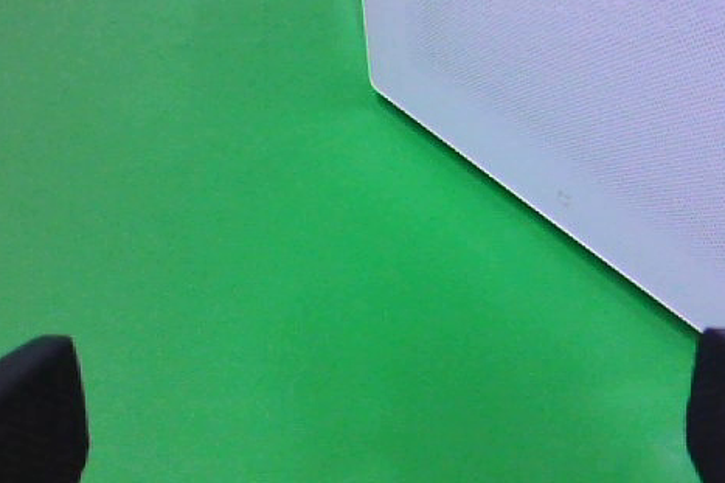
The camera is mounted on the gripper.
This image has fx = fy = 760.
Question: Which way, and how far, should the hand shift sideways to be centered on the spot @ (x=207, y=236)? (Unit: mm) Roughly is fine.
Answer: 110 left

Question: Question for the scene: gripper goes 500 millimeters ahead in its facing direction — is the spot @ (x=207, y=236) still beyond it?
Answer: Nope

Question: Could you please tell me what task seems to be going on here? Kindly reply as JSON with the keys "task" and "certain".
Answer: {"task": "unclear; the gripper is above a surface and nothing is visibly held", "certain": false}

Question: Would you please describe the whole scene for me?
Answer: The view looks onto a plain green surface. A pale, flat-looking item with a finely textured area and a smooth border reaches in from the top right. Two dark gripper fingertips show at the lower left and lower right edges.

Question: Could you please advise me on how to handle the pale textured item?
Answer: Approach it slowly and grip it gently by its edge, since its material and stiffness aren't clear.

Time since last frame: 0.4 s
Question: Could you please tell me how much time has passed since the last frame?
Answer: 0.4 seconds

